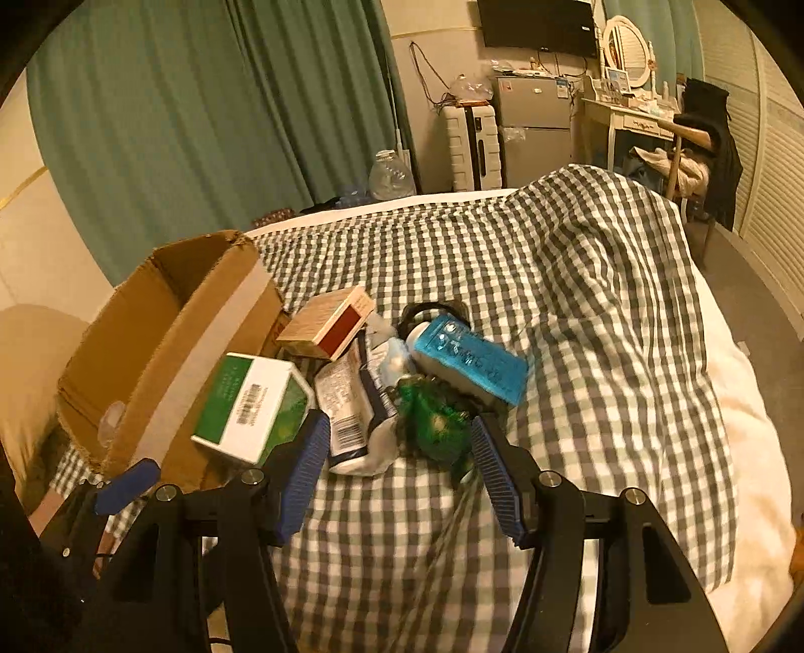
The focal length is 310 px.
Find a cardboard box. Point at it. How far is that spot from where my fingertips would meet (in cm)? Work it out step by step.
Where the fingertips would meet: pixel (404, 427), depth: about 12.9 cm
Cardboard box: pixel (322, 329), depth: about 27.4 cm
Ahead = object depth - fingertip depth = 27.4 - 12.9 = 14.5 cm
Right of the fingertips: about -7.2 cm
Down from the fingertips: about -4.7 cm
Distance = sqrt(ahead^2 + right^2 + down^2) = sqrt(14.5^2 + (-7.2)^2 + (-4.7)^2) = 16.9 cm
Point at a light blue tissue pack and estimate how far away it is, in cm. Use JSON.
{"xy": [447, 341], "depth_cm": 26.3}
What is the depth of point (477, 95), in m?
1.119
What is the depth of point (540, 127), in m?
1.204
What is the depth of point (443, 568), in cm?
15.3
